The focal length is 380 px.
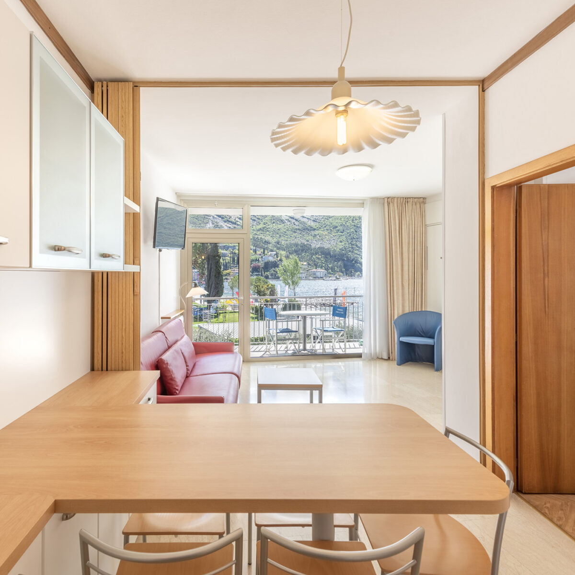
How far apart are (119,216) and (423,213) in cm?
536

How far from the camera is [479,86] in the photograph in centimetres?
252

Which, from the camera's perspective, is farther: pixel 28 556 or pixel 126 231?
pixel 126 231

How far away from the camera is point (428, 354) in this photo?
589cm

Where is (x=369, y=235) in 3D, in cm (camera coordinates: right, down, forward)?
(133, -85, 620)

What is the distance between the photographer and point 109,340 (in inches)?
94.4

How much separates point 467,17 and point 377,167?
8.46 ft

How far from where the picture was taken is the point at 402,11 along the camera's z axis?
1.78 metres

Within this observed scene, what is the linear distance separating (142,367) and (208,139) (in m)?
2.06

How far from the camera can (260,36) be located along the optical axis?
1966 mm

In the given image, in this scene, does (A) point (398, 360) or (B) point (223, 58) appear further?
(A) point (398, 360)

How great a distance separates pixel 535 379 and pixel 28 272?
9.33 ft

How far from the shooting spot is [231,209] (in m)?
6.06

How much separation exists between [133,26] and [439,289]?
5350mm

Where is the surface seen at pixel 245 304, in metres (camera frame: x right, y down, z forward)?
(-0.67, 0.26, 6.09)

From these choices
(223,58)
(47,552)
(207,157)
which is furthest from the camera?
(207,157)

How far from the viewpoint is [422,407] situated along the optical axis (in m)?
4.03

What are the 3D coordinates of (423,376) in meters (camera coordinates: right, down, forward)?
(1.86, 1.22, 5.27)

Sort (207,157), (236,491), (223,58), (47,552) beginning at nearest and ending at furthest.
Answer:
(236,491)
(47,552)
(223,58)
(207,157)

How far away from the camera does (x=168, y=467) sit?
110cm

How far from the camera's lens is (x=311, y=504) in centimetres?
95

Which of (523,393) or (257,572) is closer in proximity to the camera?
(257,572)

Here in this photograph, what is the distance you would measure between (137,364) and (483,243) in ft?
7.75
